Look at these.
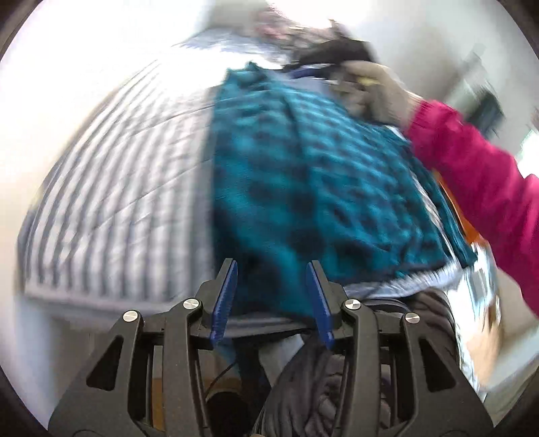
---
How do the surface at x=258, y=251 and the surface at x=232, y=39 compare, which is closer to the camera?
The surface at x=258, y=251
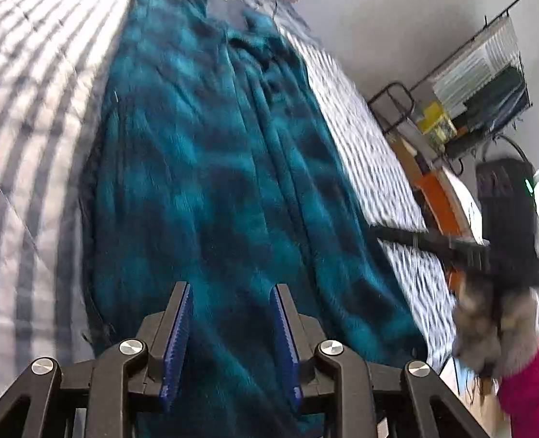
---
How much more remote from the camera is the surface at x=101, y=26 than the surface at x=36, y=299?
12.6 cm
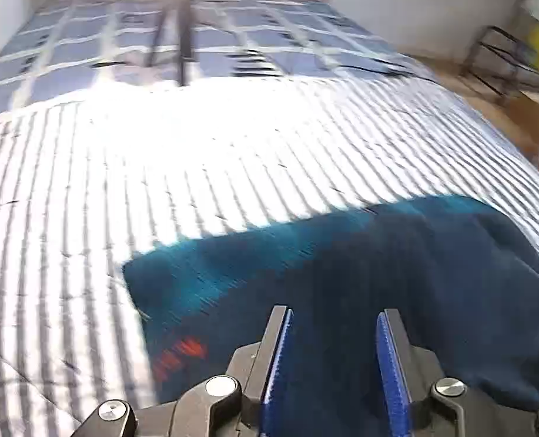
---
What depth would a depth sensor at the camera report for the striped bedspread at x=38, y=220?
30.7 cm
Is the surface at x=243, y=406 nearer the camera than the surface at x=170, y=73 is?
Yes
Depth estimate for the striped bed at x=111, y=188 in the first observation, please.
19.6 cm
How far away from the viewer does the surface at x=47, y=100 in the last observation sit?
45.8 cm
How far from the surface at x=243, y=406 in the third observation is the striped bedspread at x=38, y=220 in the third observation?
32.5 cm
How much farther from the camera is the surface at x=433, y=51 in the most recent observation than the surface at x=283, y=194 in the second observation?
158.4 cm
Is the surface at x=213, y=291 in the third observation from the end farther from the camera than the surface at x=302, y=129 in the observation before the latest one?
No
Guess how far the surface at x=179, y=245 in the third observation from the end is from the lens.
19.5 cm
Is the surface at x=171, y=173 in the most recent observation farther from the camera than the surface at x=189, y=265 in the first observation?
Yes
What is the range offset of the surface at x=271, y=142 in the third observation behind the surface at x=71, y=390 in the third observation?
21.8 cm
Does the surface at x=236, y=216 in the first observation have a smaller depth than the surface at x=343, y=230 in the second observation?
Yes
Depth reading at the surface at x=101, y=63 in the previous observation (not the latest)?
21.4 cm
